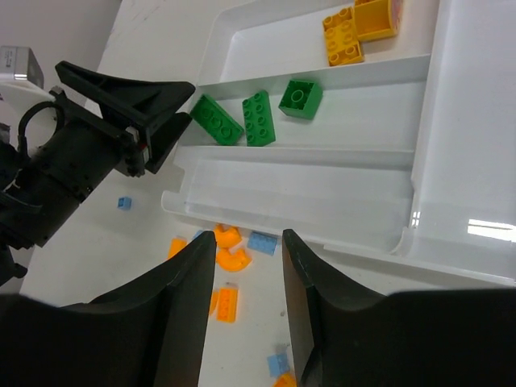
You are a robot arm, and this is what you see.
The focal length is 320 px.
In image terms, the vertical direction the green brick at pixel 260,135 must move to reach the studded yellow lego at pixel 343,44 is up.
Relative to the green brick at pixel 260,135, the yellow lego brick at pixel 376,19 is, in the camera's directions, 10 cm to the right, 9 cm up and 6 cm back.
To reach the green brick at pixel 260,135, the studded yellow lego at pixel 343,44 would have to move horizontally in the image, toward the left.
